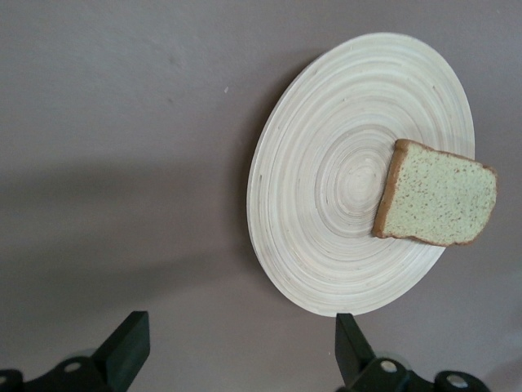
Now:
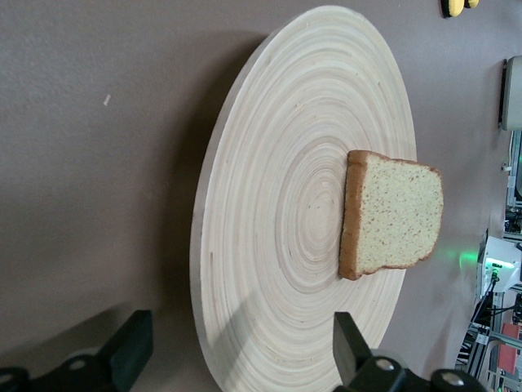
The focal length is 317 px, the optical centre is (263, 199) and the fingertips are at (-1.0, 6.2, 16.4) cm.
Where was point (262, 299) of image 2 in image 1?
[297, 221]
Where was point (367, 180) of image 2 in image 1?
[406, 163]
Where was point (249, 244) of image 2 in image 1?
[292, 183]
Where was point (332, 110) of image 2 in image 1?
[381, 105]
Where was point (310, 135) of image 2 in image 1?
[357, 121]
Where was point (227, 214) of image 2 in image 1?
[276, 158]
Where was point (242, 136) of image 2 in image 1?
[293, 115]
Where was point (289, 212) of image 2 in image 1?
[330, 172]
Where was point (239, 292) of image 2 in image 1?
[279, 209]
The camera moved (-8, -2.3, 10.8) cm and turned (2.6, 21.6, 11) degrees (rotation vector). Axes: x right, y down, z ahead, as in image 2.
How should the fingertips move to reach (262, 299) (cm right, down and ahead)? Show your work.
Same point in image 1: (297, 221)
Lens distortion: small
Without the rotation = (297, 221) rotated by (-2.6, -21.6, -11) degrees = (181, 241)
Parallax in x = 181 - 262 = -81 px
Pixels from centre = 181 - 263 = -82 px
Depth = (focal length * move right - pixels from centre * move ahead) / parallax = (317 * (-8) - (-82) * 10.8) / (-81) = (-2536 - (-885.6)) / (-81) = -1650.4 / (-81) = 20.4 cm
Right of the camera = (x - centre x) * depth / focal length = (262 - 263) * 20.4 / 317 = -0.1 cm
Down from the camera = (y - centre y) * depth / focal length = (299 - 199) * 20.4 / 317 = 6.4 cm
Offset = (right, down, depth) - fingertips = (-0.1, 6.4, 20.4) - (-1.0, 6.2, 16.4) = (0.9, 0.2, 4.0) cm
Between the fingers? no
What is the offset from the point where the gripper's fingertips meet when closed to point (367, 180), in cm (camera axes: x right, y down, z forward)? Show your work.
Same point in image 1: (406, 163)
Lens distortion: small
Without the rotation = (406, 163) rotated by (-2.6, -21.6, -11) degrees = (271, 167)
Parallax in x = 271 - 367 = -96 px
Pixels from centre = 271 - 263 = 8 px
Depth = (focal length * move right - pixels from centre * move ahead) / parallax = (317 * (-8) - 8 * 10.8) / (-96) = (-2536 - 86.4) / (-96) = -2622.4 / (-96) = 27.3 cm
Right of the camera = (x - centre x) * depth / focal length = (367 - 263) * 27.3 / 317 = 9.0 cm
Down from the camera = (y - centre y) * depth / focal length = (180 - 199) * 27.3 / 317 = -1.6 cm
Offset = (right, down, depth) - fingertips = (9.0, -1.6, 27.3) - (-1.0, 6.2, 16.4) = (10.0, -7.8, 10.9) cm
Between the fingers? no
